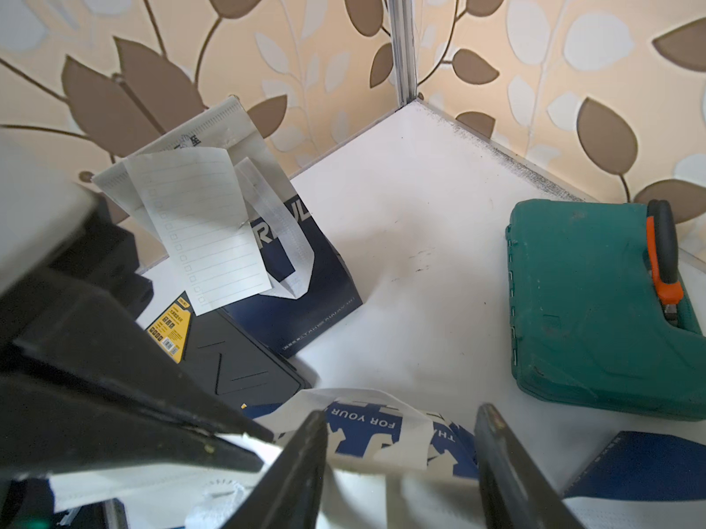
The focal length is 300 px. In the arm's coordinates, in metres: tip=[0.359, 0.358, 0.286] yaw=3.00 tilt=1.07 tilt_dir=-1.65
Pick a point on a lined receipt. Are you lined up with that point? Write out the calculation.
Lined receipt: at (183, 180)
Spot straight below the gripper: (423, 464)
Gap right in the picture ~ -0.172 m
Gap up in the picture ~ 0.164 m
Picture right, in the arm's axes = (cos(yaw), sin(yaw)) = (cos(3.00), sin(3.00)) = (-0.990, 0.141)
Picture up, in the arm's axes = (-sin(yaw), cos(yaw)) = (-0.141, -0.990)
Move = gap right * picture right + gap up * picture up = -0.172 * (-0.990, 0.141) + 0.164 * (-0.141, -0.990) = (0.147, -0.187) m
Target = tip + move = (0.359, 0.358) + (0.147, -0.187) = (0.506, 0.171) m
Distance to move = sqrt(0.147**2 + (-0.187)**2) = 0.238 m
Lined up (within 0.02 m)? 0.238 >= 0.02, so no
